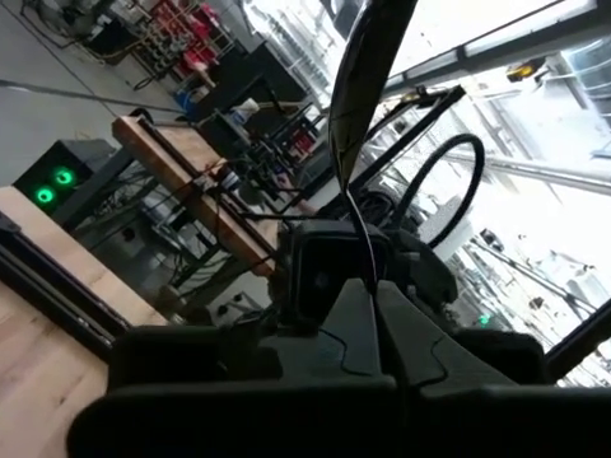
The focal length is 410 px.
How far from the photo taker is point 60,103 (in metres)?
3.574

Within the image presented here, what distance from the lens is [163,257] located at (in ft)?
8.369

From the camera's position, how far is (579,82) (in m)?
2.354

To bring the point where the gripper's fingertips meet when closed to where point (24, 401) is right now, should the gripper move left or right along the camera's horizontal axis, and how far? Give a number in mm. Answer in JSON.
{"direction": "left", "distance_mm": 303}

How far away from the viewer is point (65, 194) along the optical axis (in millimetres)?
1900

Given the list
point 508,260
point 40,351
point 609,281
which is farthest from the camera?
point 508,260

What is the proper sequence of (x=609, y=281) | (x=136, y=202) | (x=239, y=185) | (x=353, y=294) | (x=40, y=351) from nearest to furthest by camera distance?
(x=353, y=294) < (x=40, y=351) < (x=239, y=185) < (x=136, y=202) < (x=609, y=281)

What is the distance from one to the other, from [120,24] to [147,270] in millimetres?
3818

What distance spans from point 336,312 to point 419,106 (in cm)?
228.2

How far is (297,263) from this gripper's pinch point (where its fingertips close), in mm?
99

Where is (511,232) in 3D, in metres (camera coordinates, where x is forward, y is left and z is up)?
(4.537, -2.362, -0.037)

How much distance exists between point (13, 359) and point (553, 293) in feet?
15.655

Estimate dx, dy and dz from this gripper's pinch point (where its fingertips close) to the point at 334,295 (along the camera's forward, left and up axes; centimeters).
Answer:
(9.7, 0.5, -1.3)

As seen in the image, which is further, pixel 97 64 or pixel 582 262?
pixel 97 64

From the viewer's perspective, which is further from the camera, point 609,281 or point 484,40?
point 609,281

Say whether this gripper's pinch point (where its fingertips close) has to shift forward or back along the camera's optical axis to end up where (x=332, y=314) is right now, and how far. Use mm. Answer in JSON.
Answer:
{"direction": "back", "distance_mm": 24}

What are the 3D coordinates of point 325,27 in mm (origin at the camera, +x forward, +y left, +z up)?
(4667, -232, 2282)

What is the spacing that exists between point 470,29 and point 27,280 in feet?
10.965

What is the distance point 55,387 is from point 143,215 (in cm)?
221.5

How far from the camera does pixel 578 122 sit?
316.5 cm

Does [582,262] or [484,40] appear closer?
[484,40]

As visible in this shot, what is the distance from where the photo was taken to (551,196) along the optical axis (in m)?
3.981

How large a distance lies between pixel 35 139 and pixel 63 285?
2.708 m

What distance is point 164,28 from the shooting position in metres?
4.876

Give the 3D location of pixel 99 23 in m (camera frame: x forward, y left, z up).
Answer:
(4.807, 2.284, 2.298)

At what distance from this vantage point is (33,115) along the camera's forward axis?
3.041 meters

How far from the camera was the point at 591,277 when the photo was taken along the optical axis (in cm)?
382.6
